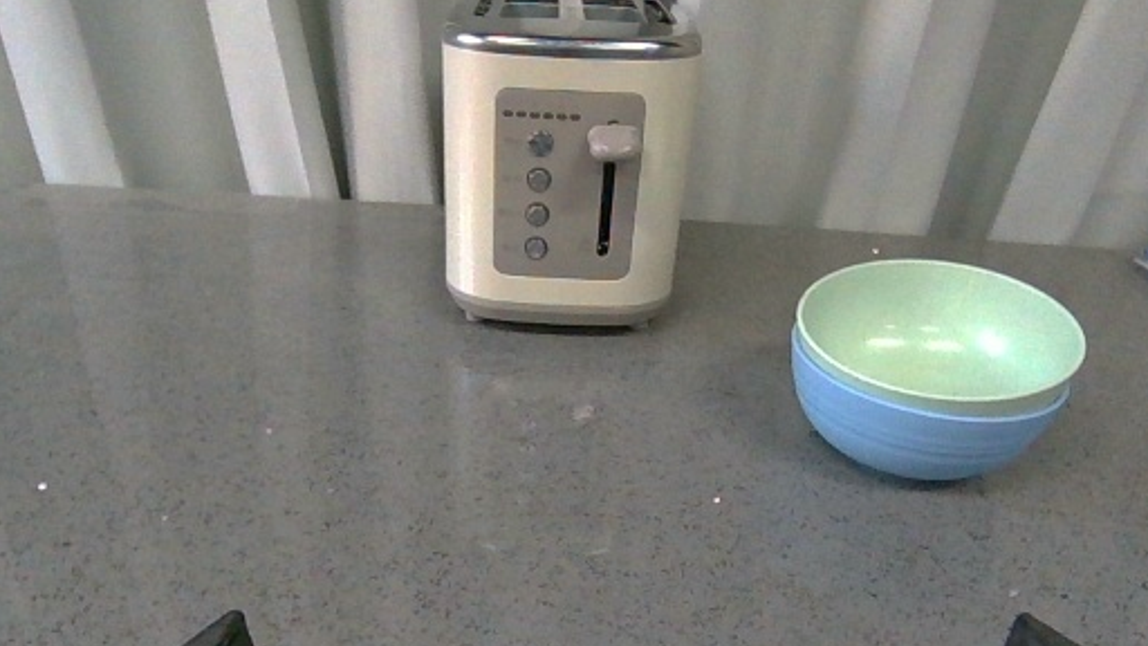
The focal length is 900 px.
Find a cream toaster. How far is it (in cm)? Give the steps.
Position in the image: (563, 155)
Edge pixels: (445, 152), (687, 160)
Apparent span = sqrt((687 - 445)**2 + (160 - 152)**2) = 242 px
True span ~ 14.2 cm
Depth = focal length * true span / apparent span = 900 * 14.2 / 242 = 52.8 cm
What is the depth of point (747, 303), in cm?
63.7
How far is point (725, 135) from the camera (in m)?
0.742
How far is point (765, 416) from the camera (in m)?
0.503
